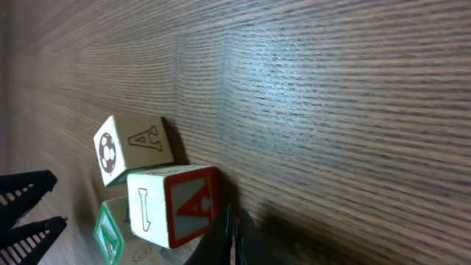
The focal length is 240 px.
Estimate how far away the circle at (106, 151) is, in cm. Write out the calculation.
Actual span ≈ 2.1 cm
Edges: (105, 132), (108, 172)
Span in the image = √((108 − 105)² + (172 − 132)²) = 40 px
Distance = focal length × actual span / span in the image = 240 × 2.1 / 40 = 12.6 cm
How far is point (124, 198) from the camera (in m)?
0.133
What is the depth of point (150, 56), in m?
0.150
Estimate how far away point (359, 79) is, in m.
0.074
